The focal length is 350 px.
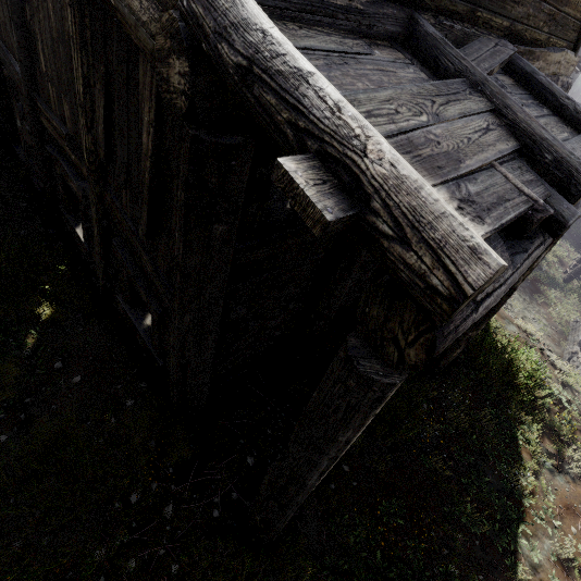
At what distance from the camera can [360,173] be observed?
165 cm

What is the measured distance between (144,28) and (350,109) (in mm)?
1903

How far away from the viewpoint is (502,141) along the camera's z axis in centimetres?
271

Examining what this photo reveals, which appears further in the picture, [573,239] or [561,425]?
[573,239]

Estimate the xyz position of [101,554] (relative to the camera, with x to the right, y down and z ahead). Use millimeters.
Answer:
(-2205, 3105, 4300)

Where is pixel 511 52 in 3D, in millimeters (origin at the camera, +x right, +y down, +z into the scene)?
(2598, -2782, 3875)

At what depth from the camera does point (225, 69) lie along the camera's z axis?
2.01m

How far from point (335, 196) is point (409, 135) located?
0.93 m

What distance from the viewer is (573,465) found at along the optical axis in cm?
664

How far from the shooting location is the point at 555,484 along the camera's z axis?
20.6 feet

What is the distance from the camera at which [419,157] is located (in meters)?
2.11

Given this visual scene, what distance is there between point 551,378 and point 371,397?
319 inches

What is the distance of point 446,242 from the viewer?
1490 mm

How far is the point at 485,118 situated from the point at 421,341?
2.13 meters

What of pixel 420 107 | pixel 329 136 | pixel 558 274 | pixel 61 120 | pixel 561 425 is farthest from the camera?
pixel 558 274

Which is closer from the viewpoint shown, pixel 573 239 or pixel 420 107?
pixel 420 107

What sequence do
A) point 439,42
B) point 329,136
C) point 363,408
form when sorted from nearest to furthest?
1. point 329,136
2. point 363,408
3. point 439,42

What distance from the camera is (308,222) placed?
5.41 ft

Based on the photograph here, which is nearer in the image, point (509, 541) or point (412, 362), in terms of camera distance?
point (412, 362)

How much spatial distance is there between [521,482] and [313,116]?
24.3 ft

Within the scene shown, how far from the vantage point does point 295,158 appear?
5.57 feet

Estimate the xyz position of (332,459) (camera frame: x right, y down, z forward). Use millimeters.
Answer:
(345, 1347, 2792)

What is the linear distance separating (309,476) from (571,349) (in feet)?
46.6
